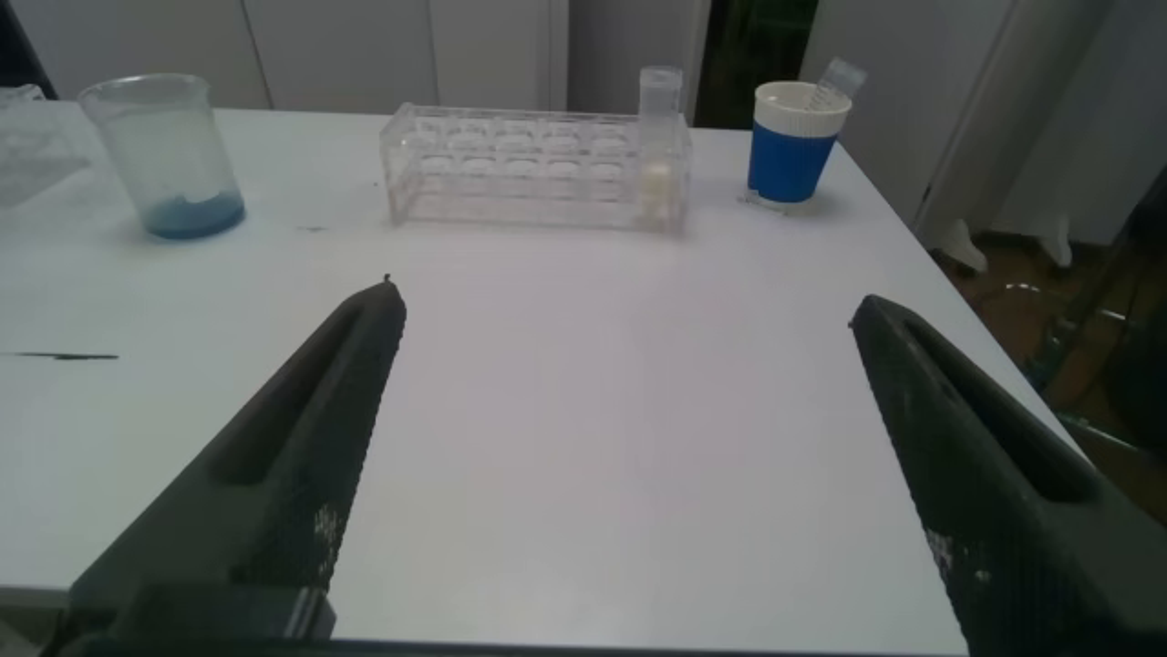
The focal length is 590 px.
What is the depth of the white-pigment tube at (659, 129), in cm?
43.4
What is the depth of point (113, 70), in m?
1.243
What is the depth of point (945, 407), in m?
0.090
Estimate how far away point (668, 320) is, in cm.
39.6
